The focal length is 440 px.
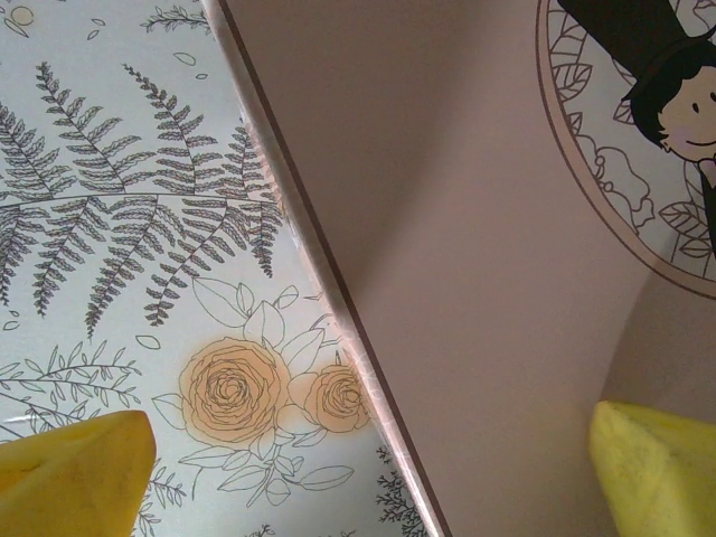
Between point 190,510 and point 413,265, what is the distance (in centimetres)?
13.2

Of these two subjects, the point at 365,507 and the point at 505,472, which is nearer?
the point at 505,472

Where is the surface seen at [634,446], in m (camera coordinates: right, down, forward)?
(0.050, 0.033, 0.079)

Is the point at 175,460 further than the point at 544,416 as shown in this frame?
Yes

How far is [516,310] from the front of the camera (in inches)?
3.77

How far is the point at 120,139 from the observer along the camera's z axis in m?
0.164

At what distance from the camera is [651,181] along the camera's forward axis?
102 millimetres

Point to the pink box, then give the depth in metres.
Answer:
[480, 224], 0.097 metres

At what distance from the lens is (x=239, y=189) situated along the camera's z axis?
0.169 m

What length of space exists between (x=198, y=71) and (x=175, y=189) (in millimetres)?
48

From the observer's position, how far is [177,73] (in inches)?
6.64

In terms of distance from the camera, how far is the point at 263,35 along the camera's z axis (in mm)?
89

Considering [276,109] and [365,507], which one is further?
[365,507]

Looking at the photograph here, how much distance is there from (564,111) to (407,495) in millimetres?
147

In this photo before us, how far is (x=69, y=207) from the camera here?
15.9cm

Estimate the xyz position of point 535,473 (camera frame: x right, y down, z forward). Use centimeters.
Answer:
(3.7, 4.4, 9.2)

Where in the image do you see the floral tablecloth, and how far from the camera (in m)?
(101, 224), 0.160 m

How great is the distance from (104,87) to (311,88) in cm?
11.7

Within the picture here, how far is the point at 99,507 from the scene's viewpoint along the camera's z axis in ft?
0.255
